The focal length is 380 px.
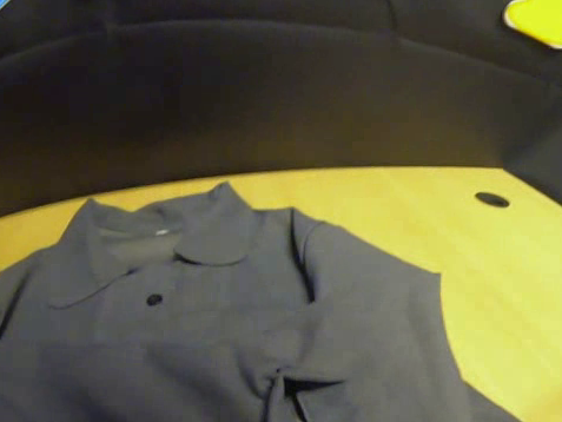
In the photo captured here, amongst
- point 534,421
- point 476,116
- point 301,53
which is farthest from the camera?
point 476,116

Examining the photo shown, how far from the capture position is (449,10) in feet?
1.25

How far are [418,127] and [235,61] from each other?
275 mm

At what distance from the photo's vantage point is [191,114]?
0.44 meters

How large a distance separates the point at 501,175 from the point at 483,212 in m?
0.20

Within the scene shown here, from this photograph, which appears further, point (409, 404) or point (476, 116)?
point (476, 116)

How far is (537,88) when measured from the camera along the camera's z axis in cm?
46.7

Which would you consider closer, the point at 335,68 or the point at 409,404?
the point at 409,404

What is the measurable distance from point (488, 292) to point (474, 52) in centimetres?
36.6

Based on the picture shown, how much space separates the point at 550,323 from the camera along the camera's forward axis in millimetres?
237

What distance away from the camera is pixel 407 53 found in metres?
0.42

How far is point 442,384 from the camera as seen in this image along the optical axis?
7.08 inches

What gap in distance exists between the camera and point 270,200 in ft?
1.49

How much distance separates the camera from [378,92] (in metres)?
0.46

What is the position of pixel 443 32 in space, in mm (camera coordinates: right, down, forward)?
(171, -268, 402)

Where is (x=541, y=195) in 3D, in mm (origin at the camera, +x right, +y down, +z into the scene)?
(395, -47, 489)

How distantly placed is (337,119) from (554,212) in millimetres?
341

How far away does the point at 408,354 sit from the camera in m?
0.21

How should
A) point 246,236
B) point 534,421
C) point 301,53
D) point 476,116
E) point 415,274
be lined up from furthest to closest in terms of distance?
point 476,116
point 301,53
point 246,236
point 415,274
point 534,421

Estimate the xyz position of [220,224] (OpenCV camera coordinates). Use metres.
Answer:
(-0.061, 0.013, 0.377)

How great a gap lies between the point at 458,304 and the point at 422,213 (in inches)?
6.65

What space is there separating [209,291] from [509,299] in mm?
251

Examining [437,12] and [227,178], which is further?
[227,178]
